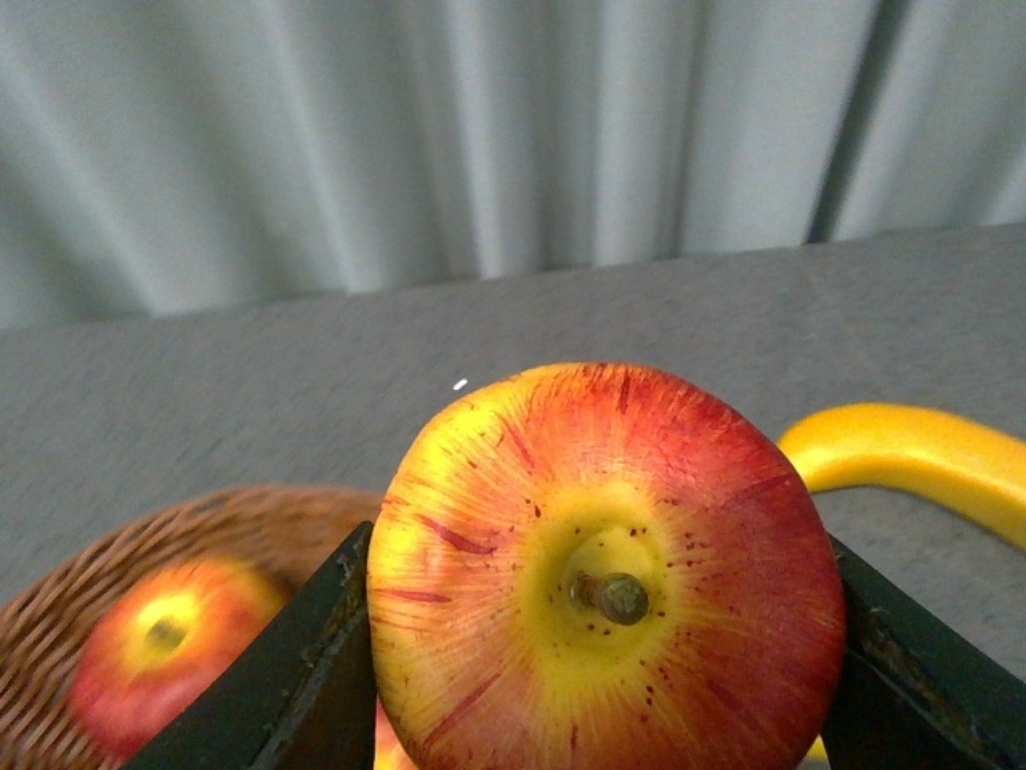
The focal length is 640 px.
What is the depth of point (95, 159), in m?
0.38
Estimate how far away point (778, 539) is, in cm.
7.7
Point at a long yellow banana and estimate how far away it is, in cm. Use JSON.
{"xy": [953, 461], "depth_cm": 30.0}
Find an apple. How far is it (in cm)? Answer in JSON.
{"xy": [603, 578], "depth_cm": 7.7}
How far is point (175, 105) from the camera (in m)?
0.38
